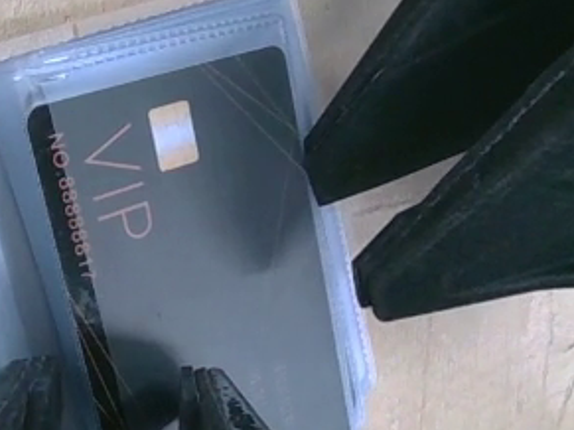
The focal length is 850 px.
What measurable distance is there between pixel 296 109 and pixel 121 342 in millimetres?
57

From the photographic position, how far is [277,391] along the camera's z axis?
0.17 m

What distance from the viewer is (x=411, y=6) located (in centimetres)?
15.7

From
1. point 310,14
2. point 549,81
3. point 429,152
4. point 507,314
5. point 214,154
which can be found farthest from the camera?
point 507,314

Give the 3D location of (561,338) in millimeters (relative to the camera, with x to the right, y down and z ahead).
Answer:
(89, 41, 298)

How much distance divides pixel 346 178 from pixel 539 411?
0.15m

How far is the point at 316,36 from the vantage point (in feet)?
0.67

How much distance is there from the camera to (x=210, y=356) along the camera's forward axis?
0.15 m

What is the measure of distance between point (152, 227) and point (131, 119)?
0.062ft

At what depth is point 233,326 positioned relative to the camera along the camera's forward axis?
0.16m

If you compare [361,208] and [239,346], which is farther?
[361,208]

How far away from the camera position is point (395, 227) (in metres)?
0.14

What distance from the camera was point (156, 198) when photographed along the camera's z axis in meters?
0.14

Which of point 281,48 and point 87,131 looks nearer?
point 87,131

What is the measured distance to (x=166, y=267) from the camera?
0.15 meters

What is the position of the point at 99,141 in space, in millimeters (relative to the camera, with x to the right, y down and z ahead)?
(-31, -12, 137)

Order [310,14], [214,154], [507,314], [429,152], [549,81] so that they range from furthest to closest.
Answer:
1. [507,314]
2. [310,14]
3. [429,152]
4. [214,154]
5. [549,81]

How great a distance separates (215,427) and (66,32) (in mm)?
82

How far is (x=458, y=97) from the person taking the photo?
169 millimetres

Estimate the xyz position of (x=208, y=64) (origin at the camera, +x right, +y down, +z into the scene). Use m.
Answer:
(-0.014, -0.026, 0.150)

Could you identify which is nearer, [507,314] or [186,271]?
[186,271]

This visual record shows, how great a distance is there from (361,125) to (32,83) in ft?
0.21
